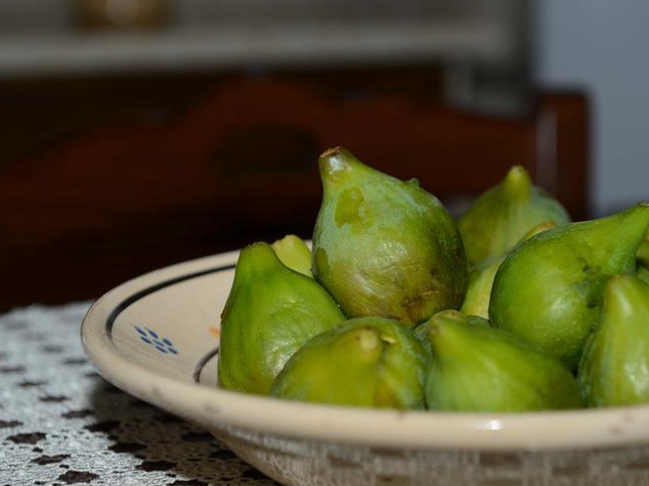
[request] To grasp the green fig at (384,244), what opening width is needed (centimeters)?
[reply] 4.9
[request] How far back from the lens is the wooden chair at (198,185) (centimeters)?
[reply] 109.5
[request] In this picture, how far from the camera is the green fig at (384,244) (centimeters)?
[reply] 64.6
